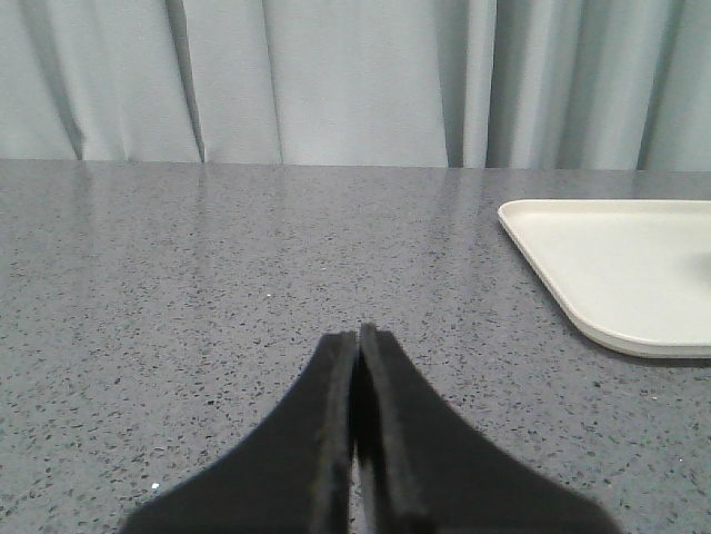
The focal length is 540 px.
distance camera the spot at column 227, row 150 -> About 61.2 centimetres.
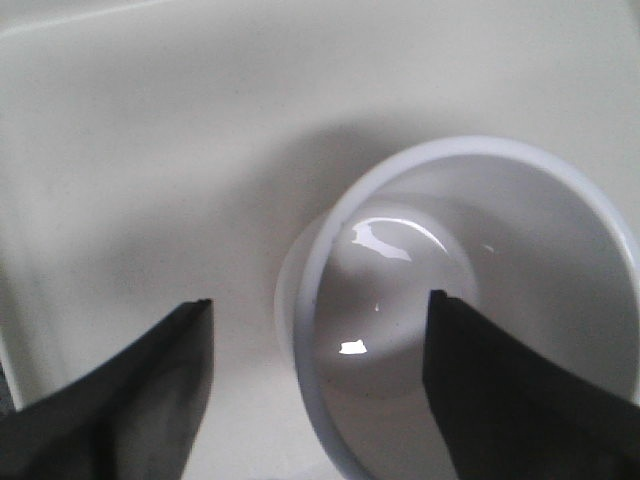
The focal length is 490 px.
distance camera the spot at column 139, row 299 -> About 18.4 centimetres.
